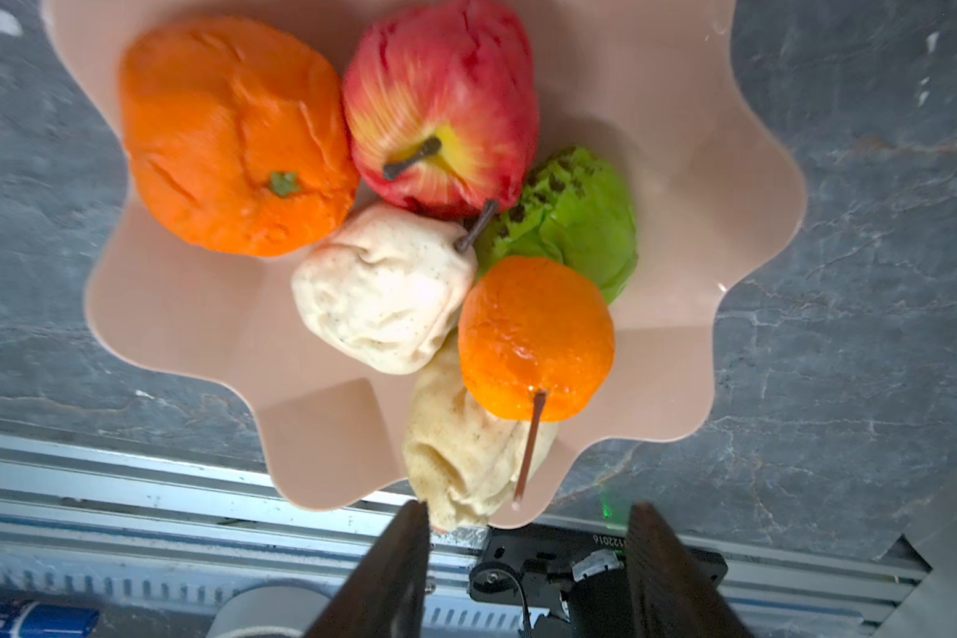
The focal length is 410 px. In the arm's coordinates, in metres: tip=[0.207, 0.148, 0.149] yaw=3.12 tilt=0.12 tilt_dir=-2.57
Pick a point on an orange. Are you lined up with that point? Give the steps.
Orange: at (537, 325)
Spot straight below the gripper: (513, 408)
Gap right in the picture ≈ 0.007 m
Gap up in the picture ≈ 0.025 m
Picture right, in the arm's axes = (cos(yaw), sin(yaw)) = (cos(3.12), sin(3.12)) = (-1.000, 0.022)
Picture up, in the arm's axes = (-sin(yaw), cos(yaw)) = (-0.022, -1.000)
Move = gap right * picture right + gap up * picture up = 0.007 * (-1.000, 0.022) + 0.025 * (-0.022, -1.000) = (-0.008, -0.025) m
Target = tip + move = (0.207, 0.148) + (-0.008, -0.025) = (0.199, 0.123) m
Length of the move = sqrt((-0.008)^2 + (-0.025)^2) = 0.026 m
Lined up (within 0.02 m)? 0.026 >= 0.02, so no
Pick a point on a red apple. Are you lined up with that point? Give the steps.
Red apple: at (439, 84)
Spot straight below the gripper: (513, 408)
Gap right in the picture ≈ -0.018 m
Gap up in the picture ≈ 0.086 m
Picture right, in the arm's axes = (cos(yaw), sin(yaw)) = (cos(3.12), sin(3.12)) = (-1.000, 0.022)
Picture up, in the arm's axes = (-sin(yaw), cos(yaw)) = (-0.022, -1.000)
Move = gap right * picture right + gap up * picture up = -0.018 * (-1.000, 0.022) + 0.086 * (-0.022, -1.000) = (0.016, -0.086) m
Target = tip + move = (0.207, 0.148) + (0.016, -0.086) = (0.223, 0.062) m
Length of the move = sqrt(0.016^2 + (-0.086)^2) = 0.087 m
Lined up (within 0.02 m)? 0.087 >= 0.02, so no
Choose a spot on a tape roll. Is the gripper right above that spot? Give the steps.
Tape roll: at (269, 611)
Spot straight below the gripper: (513, 408)
Gap right in the picture ≈ -0.159 m
Gap up in the picture ≈ -0.214 m
Picture right, in the arm's axes = (cos(yaw), sin(yaw)) = (cos(3.12), sin(3.12)) = (-1.000, 0.022)
Picture up, in the arm's axes = (-sin(yaw), cos(yaw)) = (-0.022, -1.000)
Move = gap right * picture right + gap up * picture up = -0.159 * (-1.000, 0.022) + (-0.214) * (-0.022, -1.000) = (0.164, 0.211) m
Target = tip + move = (0.207, 0.148) + (0.164, 0.211) = (0.371, 0.359) m
Length of the move = sqrt(0.164^2 + 0.211^2) = 0.267 m
Lined up (within 0.02 m)? 0.267 >= 0.02, so no
